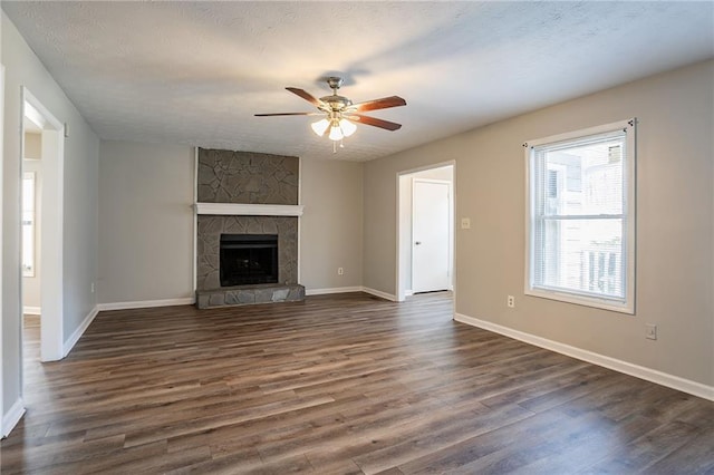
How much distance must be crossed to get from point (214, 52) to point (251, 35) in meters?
0.42

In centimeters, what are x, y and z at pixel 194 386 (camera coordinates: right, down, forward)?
(-123, 113, 292)

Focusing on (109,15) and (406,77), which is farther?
(406,77)

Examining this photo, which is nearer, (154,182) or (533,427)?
(533,427)

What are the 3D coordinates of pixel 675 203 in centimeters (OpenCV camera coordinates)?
(245, -26, 296)

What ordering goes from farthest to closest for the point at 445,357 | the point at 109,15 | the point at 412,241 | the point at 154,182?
the point at 412,241 → the point at 154,182 → the point at 445,357 → the point at 109,15

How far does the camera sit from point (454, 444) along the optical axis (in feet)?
7.11

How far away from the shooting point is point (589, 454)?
209 centimetres

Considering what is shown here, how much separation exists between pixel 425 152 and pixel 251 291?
11.1 ft

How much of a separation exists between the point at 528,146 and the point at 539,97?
0.59 m

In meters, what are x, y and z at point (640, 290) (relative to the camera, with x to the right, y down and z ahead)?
(2.34, 0.44, 3.17)

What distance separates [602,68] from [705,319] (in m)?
2.01

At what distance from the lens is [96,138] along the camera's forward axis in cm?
519

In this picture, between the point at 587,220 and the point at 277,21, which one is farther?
the point at 587,220

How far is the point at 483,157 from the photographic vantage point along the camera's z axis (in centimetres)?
464

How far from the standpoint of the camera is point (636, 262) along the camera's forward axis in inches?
126

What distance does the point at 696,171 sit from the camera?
2846mm

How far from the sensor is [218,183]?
241 inches

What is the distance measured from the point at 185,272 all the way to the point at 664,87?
20.1ft

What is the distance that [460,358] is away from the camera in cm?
359

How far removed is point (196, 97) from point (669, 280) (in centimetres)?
435

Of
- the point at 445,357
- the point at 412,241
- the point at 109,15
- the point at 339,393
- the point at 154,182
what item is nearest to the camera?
the point at 109,15

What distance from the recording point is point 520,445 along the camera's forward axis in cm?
216
